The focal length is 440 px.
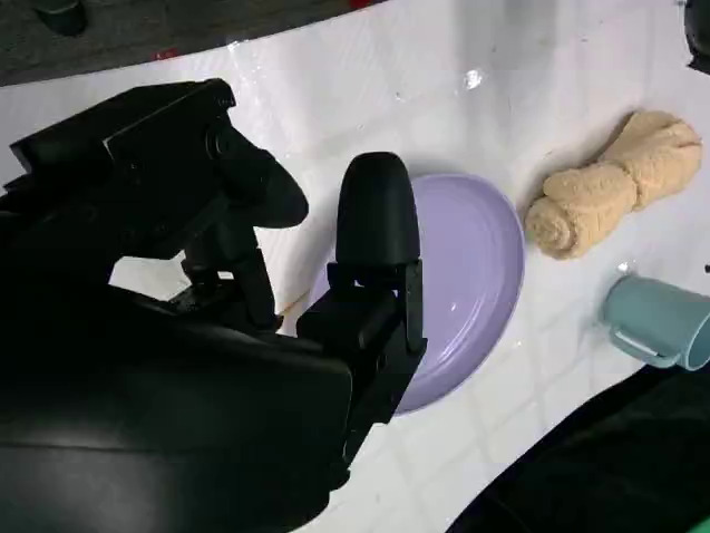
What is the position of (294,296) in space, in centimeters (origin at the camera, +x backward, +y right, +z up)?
(-29.0, -4.0, -2.0)

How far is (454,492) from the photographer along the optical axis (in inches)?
18.63

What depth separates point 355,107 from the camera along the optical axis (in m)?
0.268

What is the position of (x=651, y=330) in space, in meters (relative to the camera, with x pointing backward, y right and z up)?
(-0.444, 0.305, -0.066)

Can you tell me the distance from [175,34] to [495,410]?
0.798 m

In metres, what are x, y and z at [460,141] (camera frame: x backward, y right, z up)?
(-0.313, 0.076, 0.090)

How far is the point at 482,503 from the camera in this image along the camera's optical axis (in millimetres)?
731

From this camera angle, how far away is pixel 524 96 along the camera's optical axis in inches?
12.86

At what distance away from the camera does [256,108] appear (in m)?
0.242

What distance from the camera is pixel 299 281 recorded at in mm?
289

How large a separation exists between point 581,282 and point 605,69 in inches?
7.96

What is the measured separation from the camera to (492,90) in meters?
0.312

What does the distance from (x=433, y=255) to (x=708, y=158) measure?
0.374m

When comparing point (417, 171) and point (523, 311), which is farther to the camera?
point (523, 311)

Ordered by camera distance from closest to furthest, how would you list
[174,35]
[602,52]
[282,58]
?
[282,58], [602,52], [174,35]

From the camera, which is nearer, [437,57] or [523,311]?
[437,57]

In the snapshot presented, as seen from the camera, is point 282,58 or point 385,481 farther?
point 385,481

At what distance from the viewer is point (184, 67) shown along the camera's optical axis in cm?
21.9

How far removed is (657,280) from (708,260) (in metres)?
0.146

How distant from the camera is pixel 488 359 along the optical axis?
42.0cm

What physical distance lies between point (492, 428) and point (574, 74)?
0.350 metres

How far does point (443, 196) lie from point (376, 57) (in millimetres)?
105

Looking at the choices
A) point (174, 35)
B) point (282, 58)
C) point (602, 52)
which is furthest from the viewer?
point (174, 35)
